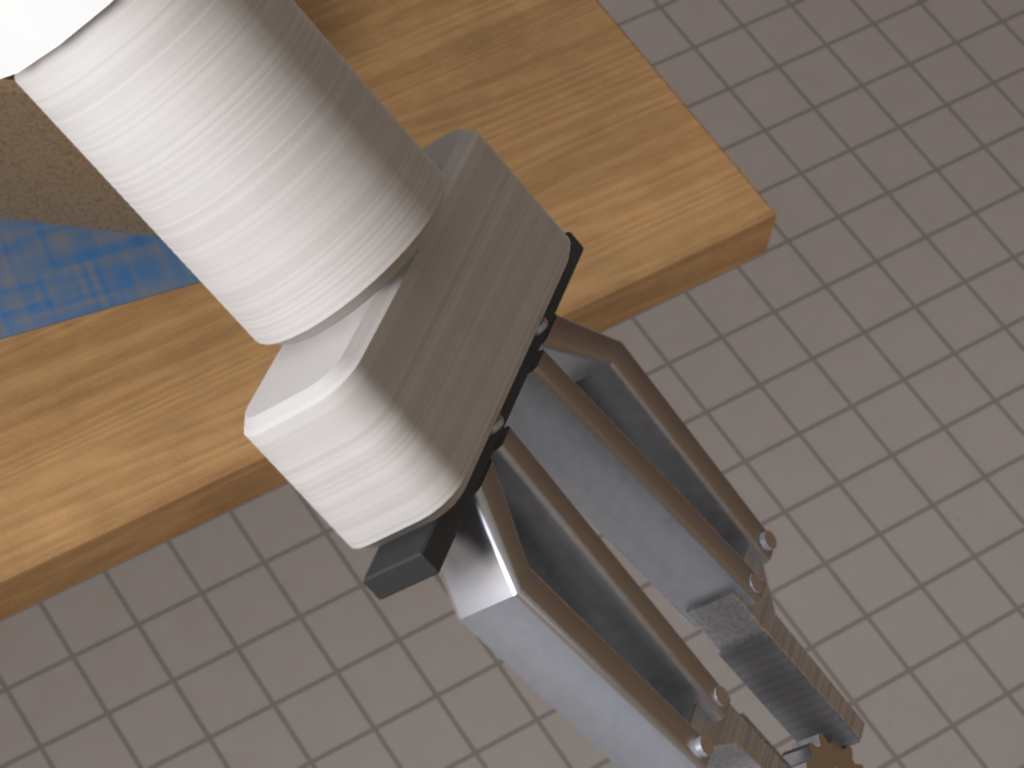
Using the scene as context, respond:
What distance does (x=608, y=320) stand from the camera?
3.375 ft

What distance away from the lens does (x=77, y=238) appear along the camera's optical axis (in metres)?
0.998

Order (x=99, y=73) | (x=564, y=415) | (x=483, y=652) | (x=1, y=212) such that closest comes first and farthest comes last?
1. (x=99, y=73)
2. (x=564, y=415)
3. (x=1, y=212)
4. (x=483, y=652)

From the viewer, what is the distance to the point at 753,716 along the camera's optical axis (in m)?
1.921

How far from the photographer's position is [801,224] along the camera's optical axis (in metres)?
2.184

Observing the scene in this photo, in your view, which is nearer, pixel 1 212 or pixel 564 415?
pixel 564 415

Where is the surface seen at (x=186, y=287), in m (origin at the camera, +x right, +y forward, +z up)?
(-0.123, 0.991, 0.036)

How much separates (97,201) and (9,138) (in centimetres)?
4.4

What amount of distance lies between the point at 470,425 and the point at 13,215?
509 mm

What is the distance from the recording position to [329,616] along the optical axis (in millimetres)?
1933

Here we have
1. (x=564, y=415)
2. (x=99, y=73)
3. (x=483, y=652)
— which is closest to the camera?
(x=99, y=73)

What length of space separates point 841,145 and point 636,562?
1.678m

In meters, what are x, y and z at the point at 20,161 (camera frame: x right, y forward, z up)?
(-0.181, 0.971, 0.082)

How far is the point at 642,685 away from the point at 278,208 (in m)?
0.127

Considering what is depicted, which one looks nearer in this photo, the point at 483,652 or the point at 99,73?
the point at 99,73

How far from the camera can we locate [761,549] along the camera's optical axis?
0.605m

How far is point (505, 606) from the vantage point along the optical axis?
0.534 metres

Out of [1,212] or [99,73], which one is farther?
[1,212]

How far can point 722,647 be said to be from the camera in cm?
60.4

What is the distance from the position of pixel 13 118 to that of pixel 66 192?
43mm

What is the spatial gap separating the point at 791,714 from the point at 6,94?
44.9cm

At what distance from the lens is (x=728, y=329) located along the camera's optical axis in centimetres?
211.6

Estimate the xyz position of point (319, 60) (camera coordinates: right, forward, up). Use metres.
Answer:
(-0.038, 0.519, 0.064)
